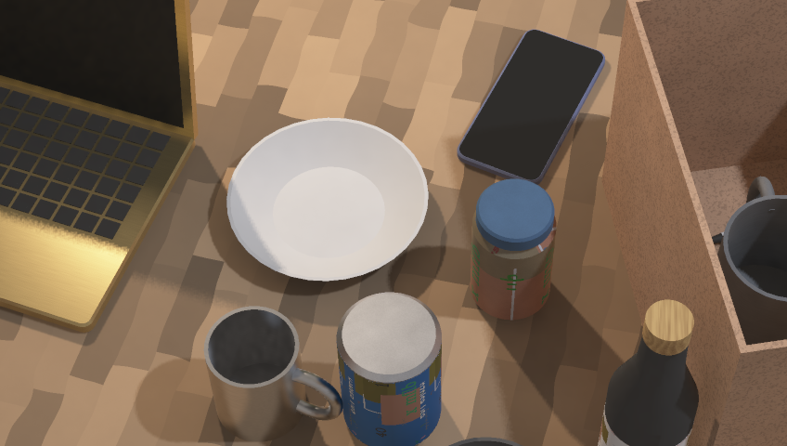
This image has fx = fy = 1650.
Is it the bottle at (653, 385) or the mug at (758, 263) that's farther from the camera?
mug
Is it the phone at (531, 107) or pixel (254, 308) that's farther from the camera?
phone at (531, 107)
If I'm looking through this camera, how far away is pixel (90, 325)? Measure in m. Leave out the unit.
1.29
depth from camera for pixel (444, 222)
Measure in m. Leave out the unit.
1.35
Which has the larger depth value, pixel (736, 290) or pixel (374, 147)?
pixel (374, 147)
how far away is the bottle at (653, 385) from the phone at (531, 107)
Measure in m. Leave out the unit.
0.41
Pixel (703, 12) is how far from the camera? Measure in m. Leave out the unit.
1.21
